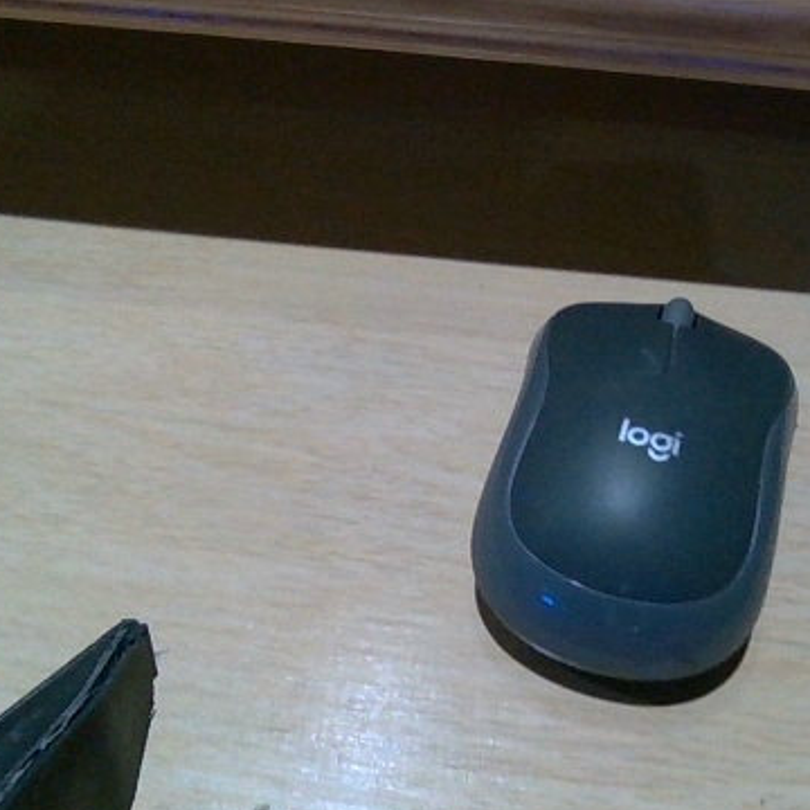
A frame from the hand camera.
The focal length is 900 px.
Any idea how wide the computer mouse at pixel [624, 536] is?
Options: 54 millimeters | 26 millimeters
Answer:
54 millimeters
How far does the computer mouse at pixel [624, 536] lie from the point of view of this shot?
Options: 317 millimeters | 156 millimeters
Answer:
156 millimeters
